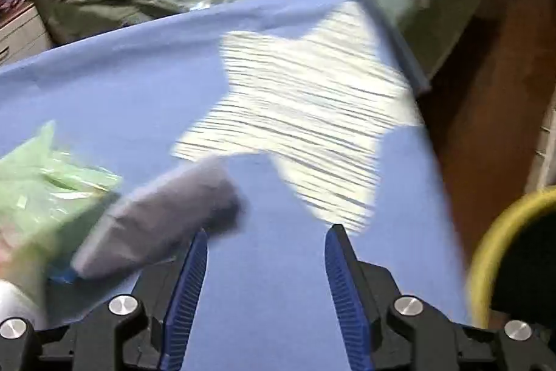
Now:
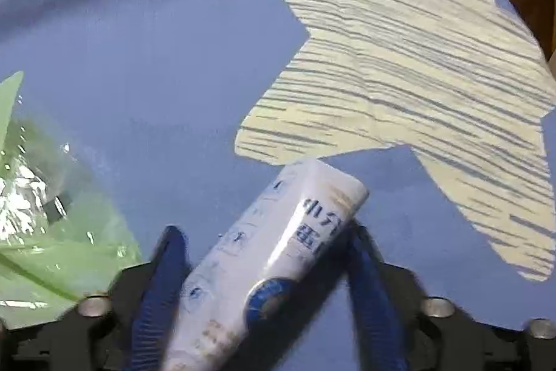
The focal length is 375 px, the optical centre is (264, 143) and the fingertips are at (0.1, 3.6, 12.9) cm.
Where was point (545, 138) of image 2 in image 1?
[382, 146]
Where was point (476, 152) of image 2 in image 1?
[319, 155]
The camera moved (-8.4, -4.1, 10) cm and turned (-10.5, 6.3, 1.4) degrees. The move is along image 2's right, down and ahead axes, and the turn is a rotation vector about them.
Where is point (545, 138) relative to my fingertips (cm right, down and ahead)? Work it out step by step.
Same point in image 1: (382, 146)
Lens distortion: too large to triangulate
Estimated depth ≈ 14.3 cm
Right of the camera ≈ 13.5 cm
Down from the camera ≈ -0.3 cm
From the fingertips = (right, down, depth) − fingertips = (13.5, -0.3, 14.3) − (0.1, 3.6, 12.9) = (13.4, -3.9, 1.4) cm
Between the fingers? no
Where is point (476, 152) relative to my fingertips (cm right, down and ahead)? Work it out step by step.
Same point in image 1: (319, 155)
Lens distortion: too large to triangulate
Estimated depth ≈ 14.4 cm
Right of the camera ≈ 9.2 cm
Down from the camera ≈ 0.4 cm
From the fingertips = (right, down, depth) − fingertips = (9.2, 0.4, 14.4) − (0.1, 3.6, 12.9) = (9.1, -3.2, 1.5) cm
Between the fingers? no
